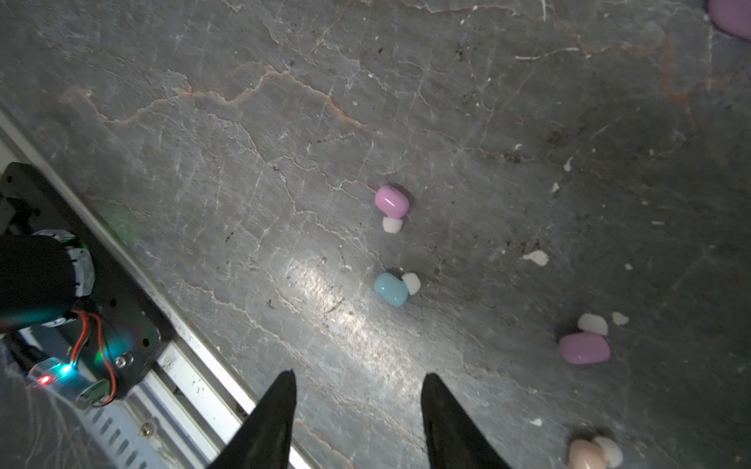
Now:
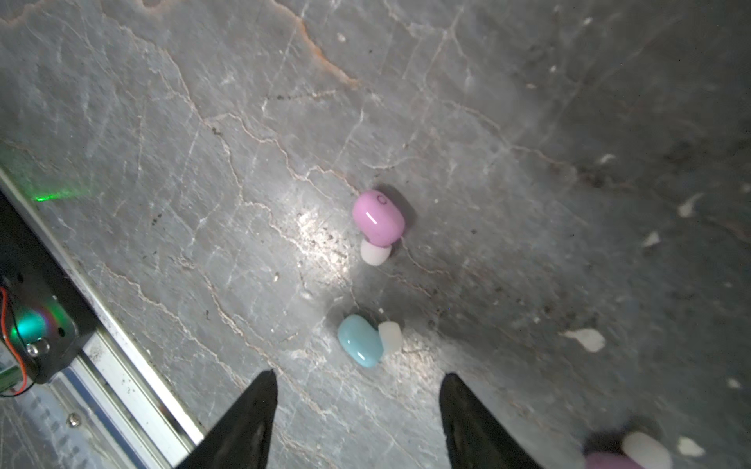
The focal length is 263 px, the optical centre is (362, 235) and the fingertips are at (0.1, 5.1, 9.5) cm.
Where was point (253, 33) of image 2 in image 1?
[299, 107]
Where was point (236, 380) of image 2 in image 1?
[295, 353]
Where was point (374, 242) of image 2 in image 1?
[391, 216]
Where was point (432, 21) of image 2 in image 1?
[406, 89]
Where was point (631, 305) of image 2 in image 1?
[556, 229]
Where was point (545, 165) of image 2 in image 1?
[485, 155]
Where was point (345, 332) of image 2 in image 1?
[379, 283]
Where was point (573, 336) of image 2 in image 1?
[528, 258]
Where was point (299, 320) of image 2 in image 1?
[342, 290]
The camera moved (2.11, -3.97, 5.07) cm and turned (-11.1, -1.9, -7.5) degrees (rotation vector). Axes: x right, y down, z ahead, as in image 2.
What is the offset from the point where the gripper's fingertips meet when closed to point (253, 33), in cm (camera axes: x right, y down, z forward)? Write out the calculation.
In image 1: (299, 107)
Lens distortion: small
Corrected for the turn = (299, 107) rotated by (11.1, 1.9, 7.5) degrees = (324, 30)
Disparity in x = 324 - 253 = 71 px
Pixels from centre = 324 - 362 = -38 px
Depth = (focal length × move right - pixels from centre × move ahead) / disparity = (263 × 2.11 - (-38) × 5.07) / 71 = (554.93 - (-192.66)) / 71 = 747.59 / 71 = 10.5 cm
Right of the camera ≈ -4.3 cm
Down from the camera ≈ -7.5 cm
Offset = (right, down, depth) - fingertips = (-4.3, -7.5, 10.5) - (0.1, 5.1, 9.5) = (-4.4, -12.6, 1.0) cm
Would closing now pinch that exact spot? no
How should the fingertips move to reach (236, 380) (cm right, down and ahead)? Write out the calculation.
In image 1: (295, 353)
Lens distortion: small
Corrected for the turn = (295, 353) rotated by (11.1, 1.9, 7.5) degrees = (297, 287)
Disparity in y = 287 - 380 = -93 px
Pixels from centre = 287 - 235 = 52 px
Depth = (focal length × move down - pixels from centre × move ahead) / disparity = (263 × (-3.97) - 52 × 5.07) / (-93) = (-1044.11 - 263.64) / (-93) = -1307.75 / (-93) = 14.1 cm
Right of the camera ≈ -6.7 cm
Down from the camera ≈ 7.3 cm
Offset = (right, down, depth) - fingertips = (-6.7, 7.3, 14.1) - (0.1, 5.1, 9.5) = (-6.8, 2.2, 4.6) cm
Would closing now pinch that exact spot? no
